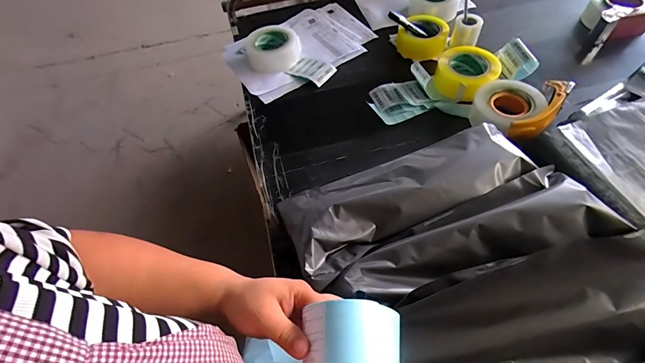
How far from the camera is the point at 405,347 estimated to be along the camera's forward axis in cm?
39.2

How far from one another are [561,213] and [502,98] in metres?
0.284

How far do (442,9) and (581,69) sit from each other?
368 mm

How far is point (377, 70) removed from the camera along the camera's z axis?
2.518 feet

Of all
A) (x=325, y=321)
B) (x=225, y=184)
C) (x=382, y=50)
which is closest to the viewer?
(x=325, y=321)

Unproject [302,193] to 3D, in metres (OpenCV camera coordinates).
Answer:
(-0.035, 0.021, 0.579)

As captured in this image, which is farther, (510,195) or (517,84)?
(517,84)

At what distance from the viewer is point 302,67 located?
2.558 ft

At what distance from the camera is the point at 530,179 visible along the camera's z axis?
529 millimetres

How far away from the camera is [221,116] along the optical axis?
1910mm

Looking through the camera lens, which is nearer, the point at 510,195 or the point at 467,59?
the point at 510,195

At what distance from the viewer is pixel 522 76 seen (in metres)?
0.711

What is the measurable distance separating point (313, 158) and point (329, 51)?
320 mm

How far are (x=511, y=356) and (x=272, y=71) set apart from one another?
716 millimetres

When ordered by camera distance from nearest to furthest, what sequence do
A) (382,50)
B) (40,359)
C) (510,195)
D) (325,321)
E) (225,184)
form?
1. (40,359)
2. (325,321)
3. (510,195)
4. (382,50)
5. (225,184)

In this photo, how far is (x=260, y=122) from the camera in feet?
2.303

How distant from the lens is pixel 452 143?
57.5 centimetres

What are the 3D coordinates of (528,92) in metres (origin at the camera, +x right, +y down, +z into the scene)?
(0.400, -0.173, 0.648)

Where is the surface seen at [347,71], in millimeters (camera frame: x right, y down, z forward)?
(59, -254, 775)

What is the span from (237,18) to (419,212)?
0.768 metres

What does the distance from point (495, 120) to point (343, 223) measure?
365 millimetres

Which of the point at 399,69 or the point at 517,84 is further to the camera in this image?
the point at 399,69

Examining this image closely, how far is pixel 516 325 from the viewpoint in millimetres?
396
